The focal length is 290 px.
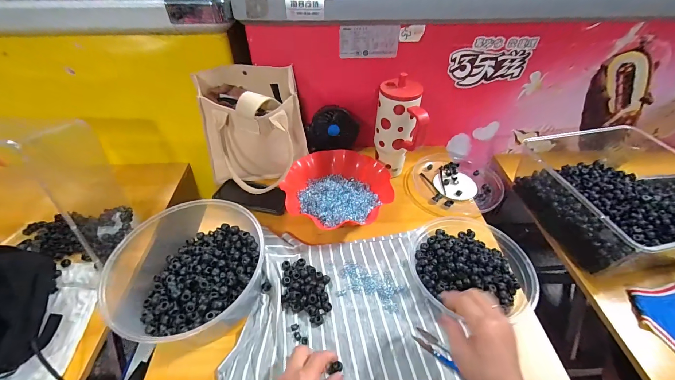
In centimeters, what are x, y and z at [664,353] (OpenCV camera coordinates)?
(54.5, 27.3, 48.0)

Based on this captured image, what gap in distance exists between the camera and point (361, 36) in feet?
1.987

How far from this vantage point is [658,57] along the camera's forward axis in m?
0.668

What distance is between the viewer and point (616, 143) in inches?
30.75

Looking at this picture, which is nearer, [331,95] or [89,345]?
[89,345]

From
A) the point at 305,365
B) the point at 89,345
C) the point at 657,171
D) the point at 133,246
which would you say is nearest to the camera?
the point at 305,365

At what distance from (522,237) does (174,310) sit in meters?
1.238

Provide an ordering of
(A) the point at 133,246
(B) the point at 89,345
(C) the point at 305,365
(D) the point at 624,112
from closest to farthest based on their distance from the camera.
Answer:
(C) the point at 305,365 → (B) the point at 89,345 → (A) the point at 133,246 → (D) the point at 624,112

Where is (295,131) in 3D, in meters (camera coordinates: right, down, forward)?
(-0.087, -0.123, 0.600)

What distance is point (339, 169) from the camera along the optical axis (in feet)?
2.238

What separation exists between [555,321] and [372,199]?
939 mm

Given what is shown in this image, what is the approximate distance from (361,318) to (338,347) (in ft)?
0.185

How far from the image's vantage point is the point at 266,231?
1.838 ft

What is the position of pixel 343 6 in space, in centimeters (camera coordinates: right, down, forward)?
(1.2, -35.7, 55.9)

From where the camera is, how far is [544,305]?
106.4 centimetres

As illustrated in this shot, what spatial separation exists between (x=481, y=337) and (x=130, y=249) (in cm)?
63.5

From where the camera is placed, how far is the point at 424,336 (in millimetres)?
441

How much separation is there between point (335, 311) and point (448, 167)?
0.459 metres

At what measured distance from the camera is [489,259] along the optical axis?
1.651ft

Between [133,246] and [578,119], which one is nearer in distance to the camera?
[133,246]

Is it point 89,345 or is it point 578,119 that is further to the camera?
point 578,119

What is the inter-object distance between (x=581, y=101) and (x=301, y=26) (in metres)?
0.723

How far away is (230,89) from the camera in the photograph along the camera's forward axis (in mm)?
647
